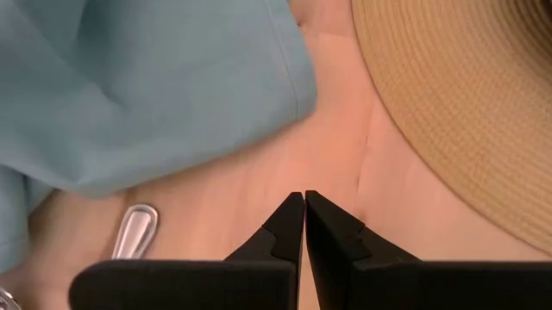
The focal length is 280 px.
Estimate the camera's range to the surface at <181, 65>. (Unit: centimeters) About 16.9 cm from the camera.
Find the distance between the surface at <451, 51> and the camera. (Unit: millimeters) Roughly 178 mm.
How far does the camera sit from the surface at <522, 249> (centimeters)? Around 15.3 cm.
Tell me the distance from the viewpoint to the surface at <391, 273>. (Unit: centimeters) 4.2 cm.
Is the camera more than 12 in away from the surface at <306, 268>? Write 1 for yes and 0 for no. 0
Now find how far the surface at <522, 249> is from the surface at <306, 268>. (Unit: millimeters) The distance is about 120 mm.
